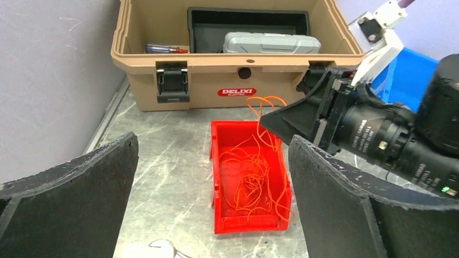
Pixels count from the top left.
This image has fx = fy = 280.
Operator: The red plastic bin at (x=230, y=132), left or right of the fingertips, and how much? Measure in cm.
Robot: Right by 1.4 centimeters.
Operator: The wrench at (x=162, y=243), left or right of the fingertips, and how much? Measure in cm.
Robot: Left by 9.4 centimeters.
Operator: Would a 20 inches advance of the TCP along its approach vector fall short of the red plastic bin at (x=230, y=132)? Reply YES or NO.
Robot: NO.
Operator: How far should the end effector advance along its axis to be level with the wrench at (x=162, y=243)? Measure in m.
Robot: 0.025 meters.
